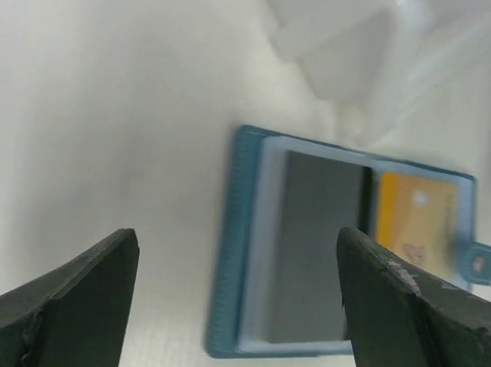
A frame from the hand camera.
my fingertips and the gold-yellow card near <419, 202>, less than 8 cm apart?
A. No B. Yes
A
